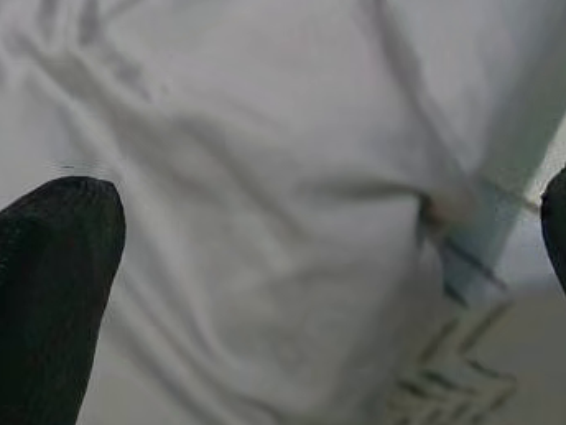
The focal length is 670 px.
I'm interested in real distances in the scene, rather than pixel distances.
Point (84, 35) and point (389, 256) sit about 16 cm from each other.
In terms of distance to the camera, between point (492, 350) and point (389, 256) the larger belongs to point (492, 350).
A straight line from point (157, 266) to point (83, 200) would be 14 cm long.
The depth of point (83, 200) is 9 cm.
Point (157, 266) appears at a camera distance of 23 cm.
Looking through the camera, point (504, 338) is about 29 cm away.
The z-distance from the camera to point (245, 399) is 23 cm.
